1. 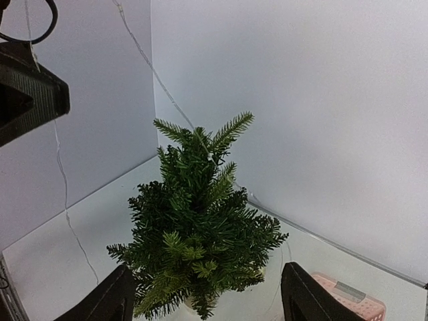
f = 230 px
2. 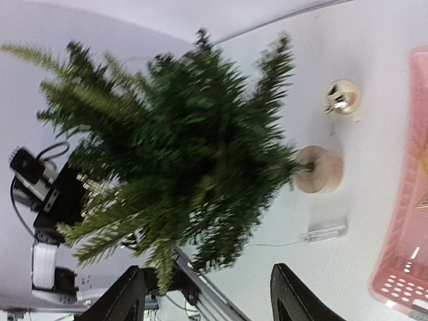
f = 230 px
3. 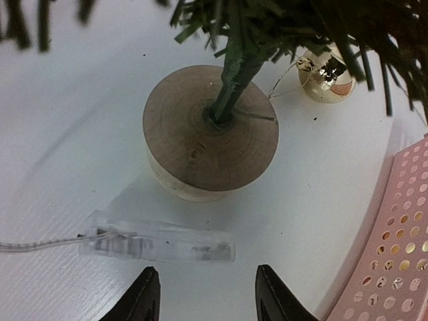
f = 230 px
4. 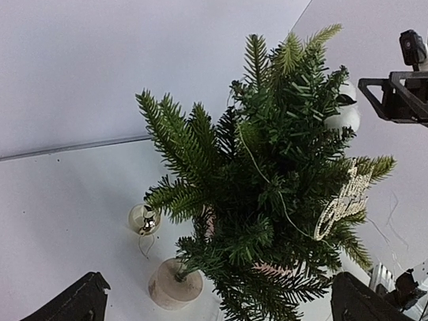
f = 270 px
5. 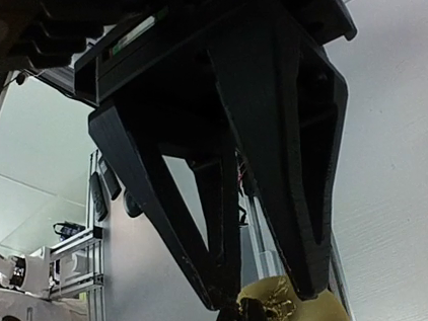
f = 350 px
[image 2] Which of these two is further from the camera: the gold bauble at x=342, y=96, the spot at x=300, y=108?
the spot at x=300, y=108

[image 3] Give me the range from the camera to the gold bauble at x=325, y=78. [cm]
17.2 cm

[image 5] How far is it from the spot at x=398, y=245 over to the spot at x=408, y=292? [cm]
6.2 cm

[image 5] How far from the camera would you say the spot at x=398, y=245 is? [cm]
38.8 cm

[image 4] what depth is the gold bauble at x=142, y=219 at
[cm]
43.6 cm

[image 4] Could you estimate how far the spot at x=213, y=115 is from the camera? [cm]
87.8 cm

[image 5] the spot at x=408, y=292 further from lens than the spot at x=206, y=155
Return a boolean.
true

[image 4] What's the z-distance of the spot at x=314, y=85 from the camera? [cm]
18.4 cm

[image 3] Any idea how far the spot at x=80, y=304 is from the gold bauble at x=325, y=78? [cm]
25.3 cm

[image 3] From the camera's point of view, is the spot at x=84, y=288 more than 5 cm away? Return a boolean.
true

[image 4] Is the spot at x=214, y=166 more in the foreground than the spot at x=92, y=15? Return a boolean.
true

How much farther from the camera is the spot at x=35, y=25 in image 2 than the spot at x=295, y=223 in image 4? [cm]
28.7 cm

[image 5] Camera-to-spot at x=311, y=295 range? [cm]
9.4 cm

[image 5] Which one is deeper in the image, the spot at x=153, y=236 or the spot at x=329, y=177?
the spot at x=153, y=236

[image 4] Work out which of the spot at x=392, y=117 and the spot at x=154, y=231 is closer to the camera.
the spot at x=392, y=117

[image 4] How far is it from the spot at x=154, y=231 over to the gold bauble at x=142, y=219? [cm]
3.6 cm

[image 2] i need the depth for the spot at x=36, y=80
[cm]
52.0 cm

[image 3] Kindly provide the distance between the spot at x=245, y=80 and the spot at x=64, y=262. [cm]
15.1 cm

